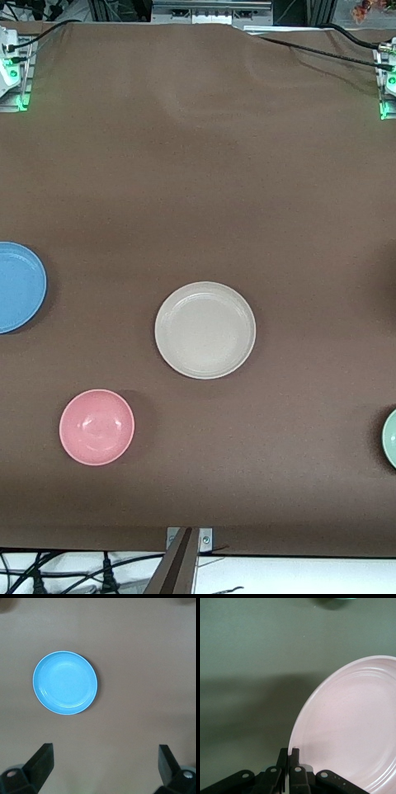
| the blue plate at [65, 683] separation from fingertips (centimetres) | 43.4 |
